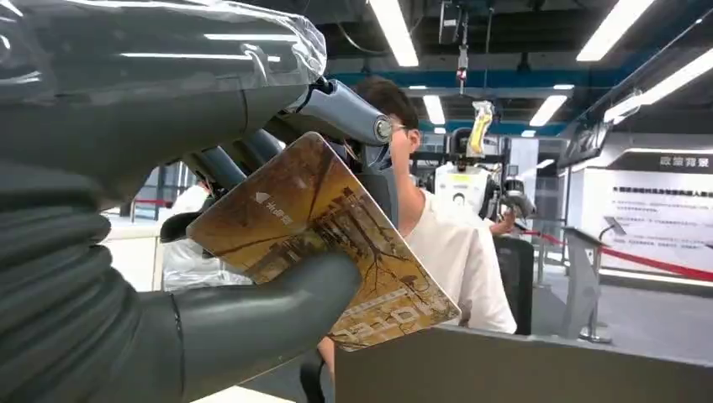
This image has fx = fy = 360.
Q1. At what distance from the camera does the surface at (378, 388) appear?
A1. 0.260 m

